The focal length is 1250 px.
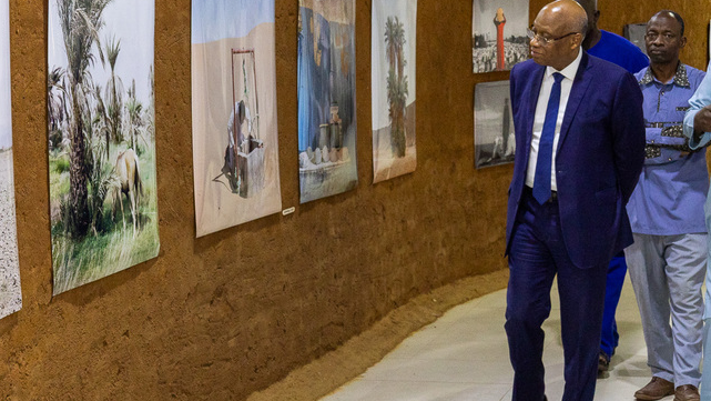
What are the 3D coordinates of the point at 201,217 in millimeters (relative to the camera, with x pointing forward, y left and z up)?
(4489, 549, -59)

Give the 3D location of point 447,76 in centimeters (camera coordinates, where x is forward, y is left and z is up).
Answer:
(716, -53, 71)

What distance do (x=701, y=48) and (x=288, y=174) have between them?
5.00 meters

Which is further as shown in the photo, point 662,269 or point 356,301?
point 356,301

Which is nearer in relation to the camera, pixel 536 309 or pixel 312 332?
pixel 536 309

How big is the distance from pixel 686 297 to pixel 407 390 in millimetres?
1237

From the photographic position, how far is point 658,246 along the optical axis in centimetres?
513

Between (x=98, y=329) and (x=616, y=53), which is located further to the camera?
(x=616, y=53)

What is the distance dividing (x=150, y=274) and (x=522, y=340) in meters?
1.35

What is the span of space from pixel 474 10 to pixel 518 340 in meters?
3.19

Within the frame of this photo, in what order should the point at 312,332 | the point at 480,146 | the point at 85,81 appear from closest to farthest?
the point at 85,81, the point at 312,332, the point at 480,146

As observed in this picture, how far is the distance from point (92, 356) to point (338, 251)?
212 centimetres

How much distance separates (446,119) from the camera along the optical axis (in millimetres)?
7180

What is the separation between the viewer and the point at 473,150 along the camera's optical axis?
7494 mm

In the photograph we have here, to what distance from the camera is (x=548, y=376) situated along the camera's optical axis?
556 centimetres

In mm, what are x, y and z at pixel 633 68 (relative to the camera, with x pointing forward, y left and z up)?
(5651, -1267, 600)

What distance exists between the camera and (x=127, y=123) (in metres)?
3.99

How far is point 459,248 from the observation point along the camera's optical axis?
7.44 metres

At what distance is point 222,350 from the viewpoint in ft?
15.7

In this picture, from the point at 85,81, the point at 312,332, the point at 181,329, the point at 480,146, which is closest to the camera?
the point at 85,81

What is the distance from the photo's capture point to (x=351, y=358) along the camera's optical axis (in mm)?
5802

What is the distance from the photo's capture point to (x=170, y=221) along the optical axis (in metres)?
4.30

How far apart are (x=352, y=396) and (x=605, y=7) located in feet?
13.0
